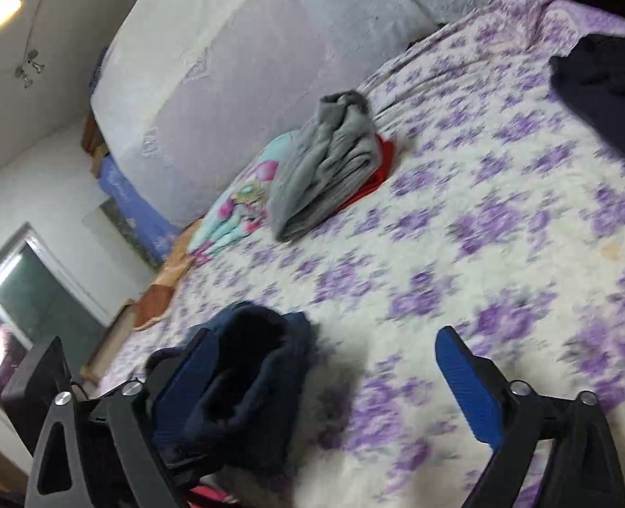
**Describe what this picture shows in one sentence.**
A gripper with blue pads reaches over a bed with a purple floral sheet, where several folded or crumpled pieces of fabric are lying.

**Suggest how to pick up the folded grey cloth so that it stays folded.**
Grip all its layers together and lift gently.

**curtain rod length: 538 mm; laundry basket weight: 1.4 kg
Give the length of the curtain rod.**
538 mm

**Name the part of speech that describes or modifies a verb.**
An adverb describes or modifies a verb.

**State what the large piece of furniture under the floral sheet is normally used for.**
It is normally used for sleeping or resting on.

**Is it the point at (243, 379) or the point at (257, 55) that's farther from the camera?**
the point at (257, 55)

